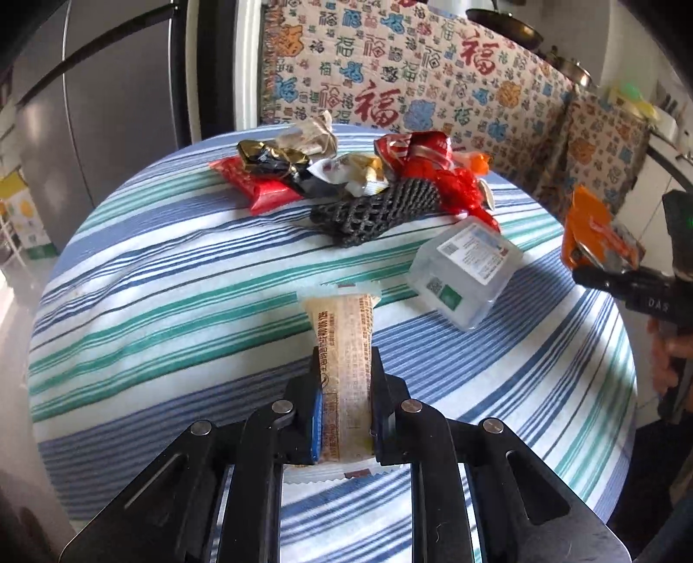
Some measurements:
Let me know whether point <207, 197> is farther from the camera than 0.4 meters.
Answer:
No.
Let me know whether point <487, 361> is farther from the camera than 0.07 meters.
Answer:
Yes.
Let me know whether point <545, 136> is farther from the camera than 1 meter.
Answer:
No.
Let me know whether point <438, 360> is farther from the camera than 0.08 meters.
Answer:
Yes.
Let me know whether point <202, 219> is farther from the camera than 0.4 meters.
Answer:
No.
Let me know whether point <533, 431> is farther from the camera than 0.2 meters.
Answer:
No.
